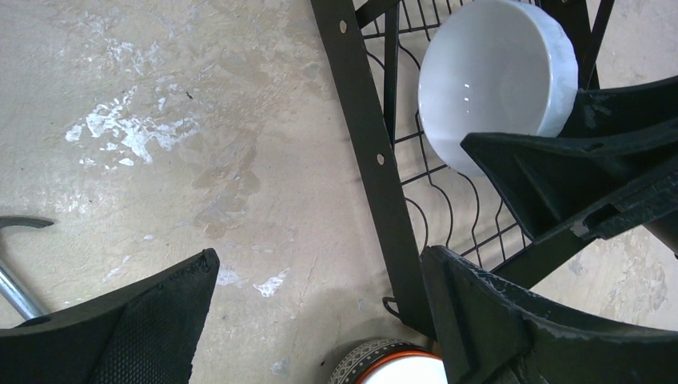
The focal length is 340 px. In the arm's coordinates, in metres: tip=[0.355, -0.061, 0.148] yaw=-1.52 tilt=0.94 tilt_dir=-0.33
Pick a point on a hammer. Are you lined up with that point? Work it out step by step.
Hammer: at (21, 300)
Where the gripper would land, going straight down: (255, 229)
Gap right in the image ≈ -0.138 m
Gap up in the image ≈ -0.036 m
Image right, in the arm's axes = (cos(yaw), sin(yaw)) = (cos(-1.52), sin(-1.52)) = (0.051, -0.999)
Image up, in the arm's axes = (-sin(yaw), cos(yaw)) = (0.999, 0.051)
Move = gap right · image right + gap up · image up = -0.138 · (0.051, -0.999) + (-0.036) · (0.999, 0.051) = (-0.043, 0.136) m
New position = tip + move = (0.355, -0.061) + (-0.043, 0.136) = (0.312, 0.075) m
Distance to move = √((-0.043)² + 0.136²) = 0.143 m
Lined up (within 0.02 m)? 0.143 ≥ 0.02, so no
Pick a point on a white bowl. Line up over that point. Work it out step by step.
White bowl: at (497, 78)
Where the gripper would land, going straight down: (255, 229)
Gap right in the image ≈ 0.125 m
Gap up in the image ≈ 0.102 m
Image right, in the arm's axes = (cos(yaw), sin(yaw)) = (cos(-1.52), sin(-1.52)) = (0.051, -0.999)
Image up, in the arm's axes = (-sin(yaw), cos(yaw)) = (0.999, 0.051)
Move = gap right · image right + gap up · image up = 0.125 · (0.051, -0.999) + 0.102 · (0.999, 0.051) = (0.108, -0.120) m
New position = tip + move = (0.355, -0.061) + (0.108, -0.120) = (0.463, -0.181) m
Distance to move = √(0.108² + (-0.120)²) = 0.161 m
Lined up before the move (within 0.02 m)? 0.161 ≥ 0.02, so no
